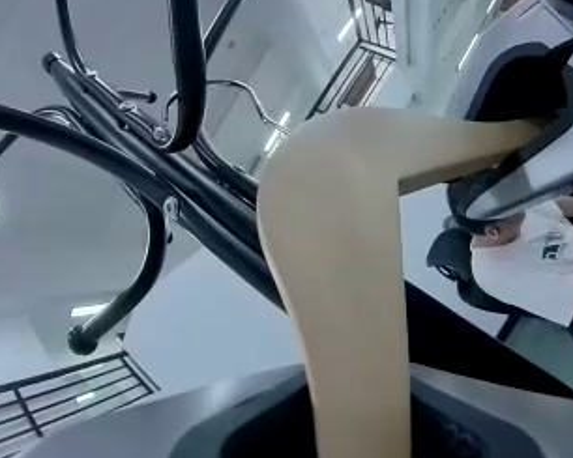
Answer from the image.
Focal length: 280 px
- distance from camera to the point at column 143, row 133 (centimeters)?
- about 17.8 centimeters
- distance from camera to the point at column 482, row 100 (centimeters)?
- about 11.5 centimeters
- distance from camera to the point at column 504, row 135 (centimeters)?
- about 10.5 centimeters
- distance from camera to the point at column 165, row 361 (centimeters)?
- about 316.3 centimeters
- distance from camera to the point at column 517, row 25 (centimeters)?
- about 8.8 centimeters
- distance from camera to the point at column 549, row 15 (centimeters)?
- about 7.2 centimeters
